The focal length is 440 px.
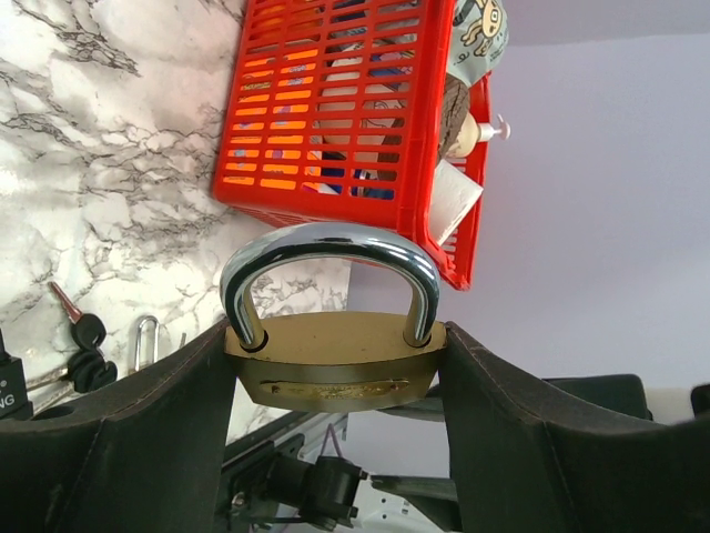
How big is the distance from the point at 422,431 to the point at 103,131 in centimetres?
75.9

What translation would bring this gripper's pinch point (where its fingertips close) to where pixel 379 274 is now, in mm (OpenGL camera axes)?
(52, 12, -761)

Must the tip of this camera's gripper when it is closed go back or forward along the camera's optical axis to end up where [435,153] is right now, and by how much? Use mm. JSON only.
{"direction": "forward", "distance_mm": 196}

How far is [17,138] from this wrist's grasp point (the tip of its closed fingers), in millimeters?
274

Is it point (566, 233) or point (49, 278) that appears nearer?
point (49, 278)

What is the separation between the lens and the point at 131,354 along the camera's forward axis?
387 mm

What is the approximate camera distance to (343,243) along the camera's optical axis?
90mm

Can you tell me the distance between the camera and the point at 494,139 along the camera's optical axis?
0.841 meters

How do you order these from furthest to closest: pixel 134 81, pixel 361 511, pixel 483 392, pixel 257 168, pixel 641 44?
pixel 641 44 → pixel 361 511 → pixel 257 168 → pixel 134 81 → pixel 483 392

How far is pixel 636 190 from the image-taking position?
29.58 inches

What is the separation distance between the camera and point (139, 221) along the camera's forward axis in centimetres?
37.9

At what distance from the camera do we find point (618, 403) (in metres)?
0.196

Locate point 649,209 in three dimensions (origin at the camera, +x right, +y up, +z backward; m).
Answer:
(0.503, 0.108, -0.742)

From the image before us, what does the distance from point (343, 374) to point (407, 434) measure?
821mm

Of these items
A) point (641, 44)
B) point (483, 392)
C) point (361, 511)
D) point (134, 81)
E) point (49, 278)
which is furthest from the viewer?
point (641, 44)

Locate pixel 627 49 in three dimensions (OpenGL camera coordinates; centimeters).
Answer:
(48.2, 39.7, -76.8)

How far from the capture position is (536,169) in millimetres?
811

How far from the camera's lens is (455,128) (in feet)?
1.428

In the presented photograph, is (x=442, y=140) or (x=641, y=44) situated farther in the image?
(x=641, y=44)

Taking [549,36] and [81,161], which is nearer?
[81,161]

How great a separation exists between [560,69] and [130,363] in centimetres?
85.3

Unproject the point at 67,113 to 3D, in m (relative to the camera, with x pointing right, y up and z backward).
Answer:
(-0.209, 0.114, -0.309)

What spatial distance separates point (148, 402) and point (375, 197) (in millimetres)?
314

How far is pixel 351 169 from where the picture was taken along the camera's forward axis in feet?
1.255

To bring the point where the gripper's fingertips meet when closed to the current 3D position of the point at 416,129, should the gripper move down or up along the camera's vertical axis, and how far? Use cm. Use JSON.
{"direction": "up", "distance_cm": 13.4}

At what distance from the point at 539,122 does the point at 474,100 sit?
19.0cm

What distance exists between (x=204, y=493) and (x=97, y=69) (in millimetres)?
343
